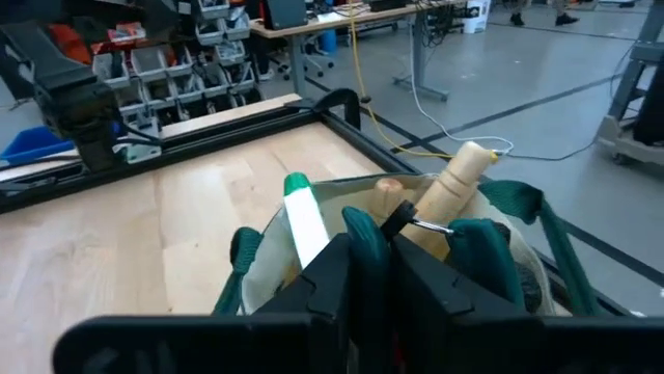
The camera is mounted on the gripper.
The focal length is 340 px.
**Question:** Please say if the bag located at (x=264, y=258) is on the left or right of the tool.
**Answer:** Left

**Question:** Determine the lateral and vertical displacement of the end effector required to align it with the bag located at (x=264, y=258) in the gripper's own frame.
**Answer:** Left by 1.6 inches and down by 0.9 inches

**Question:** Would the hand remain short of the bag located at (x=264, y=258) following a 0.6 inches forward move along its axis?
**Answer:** Yes

